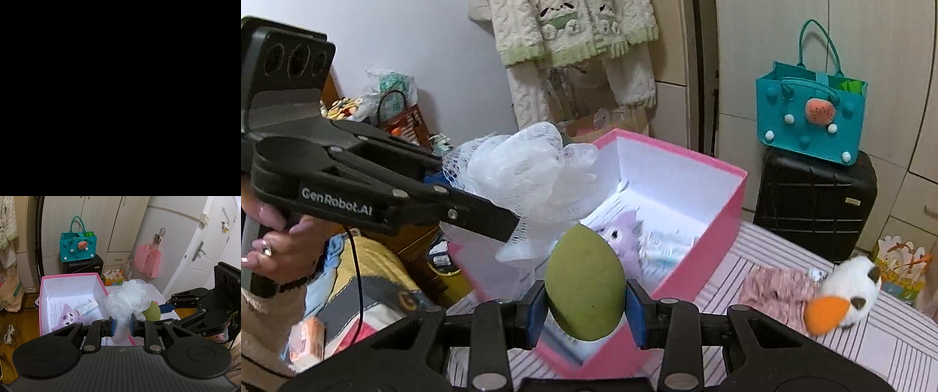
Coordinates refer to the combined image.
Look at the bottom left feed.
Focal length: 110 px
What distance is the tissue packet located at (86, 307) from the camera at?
I'd estimate 38.2 cm.
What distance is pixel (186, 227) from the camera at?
I'd estimate 72.4 cm.
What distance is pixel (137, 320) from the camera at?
I'd estimate 11.3 cm.
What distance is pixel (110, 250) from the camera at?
I'd estimate 121.3 cm.
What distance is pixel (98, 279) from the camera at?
I'd estimate 39.6 cm.
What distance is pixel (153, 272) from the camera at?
I'd estimate 105.2 cm.
